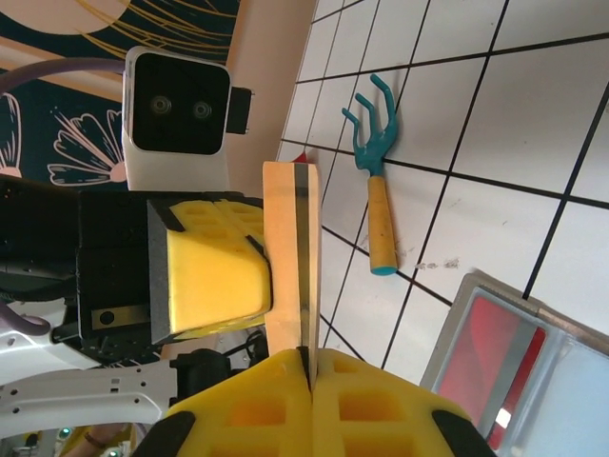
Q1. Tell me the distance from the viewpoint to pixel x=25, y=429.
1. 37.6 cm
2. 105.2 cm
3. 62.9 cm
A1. 1

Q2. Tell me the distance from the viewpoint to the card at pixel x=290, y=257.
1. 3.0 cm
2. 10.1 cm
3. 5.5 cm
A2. 2

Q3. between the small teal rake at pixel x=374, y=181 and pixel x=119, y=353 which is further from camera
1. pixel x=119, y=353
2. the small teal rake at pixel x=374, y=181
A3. 2

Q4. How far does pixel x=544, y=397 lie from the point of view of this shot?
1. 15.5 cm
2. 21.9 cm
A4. 2

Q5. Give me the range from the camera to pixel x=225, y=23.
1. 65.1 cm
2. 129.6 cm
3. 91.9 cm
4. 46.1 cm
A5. 1

